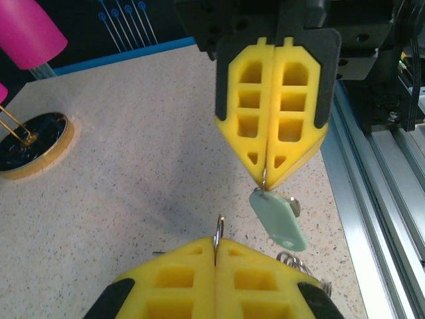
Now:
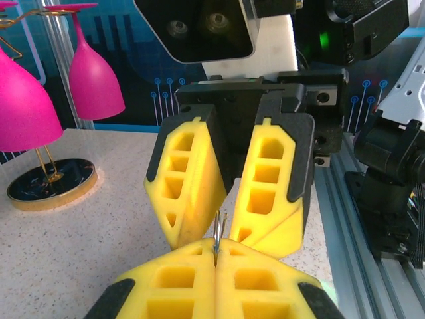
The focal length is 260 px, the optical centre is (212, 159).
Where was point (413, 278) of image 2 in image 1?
[404, 143]
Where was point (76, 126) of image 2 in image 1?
[35, 78]
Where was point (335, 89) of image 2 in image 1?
moved
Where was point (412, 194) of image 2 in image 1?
[403, 55]
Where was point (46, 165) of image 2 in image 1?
[15, 130]
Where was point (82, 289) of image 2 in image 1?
[93, 234]
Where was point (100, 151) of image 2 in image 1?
[68, 98]
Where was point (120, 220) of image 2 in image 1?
[109, 163]
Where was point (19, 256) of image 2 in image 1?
[26, 221]
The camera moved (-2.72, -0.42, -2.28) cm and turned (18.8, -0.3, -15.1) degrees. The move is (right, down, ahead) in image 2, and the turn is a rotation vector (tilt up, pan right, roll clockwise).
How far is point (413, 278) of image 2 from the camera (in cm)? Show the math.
Match in image 1: (404, 143)
Lens distortion: small
With the camera's turn undone = (404, 143) rotated by (-18.8, 0.3, 15.1) degrees = (405, 285)
Parallax in x = 405 − 413 = -8 px, too small to triangulate
Depth by eye ≈ 30.4 cm
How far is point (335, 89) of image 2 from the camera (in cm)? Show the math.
Match in image 1: it moved, so can't triangulate
Depth by eye ≈ 12.4 cm
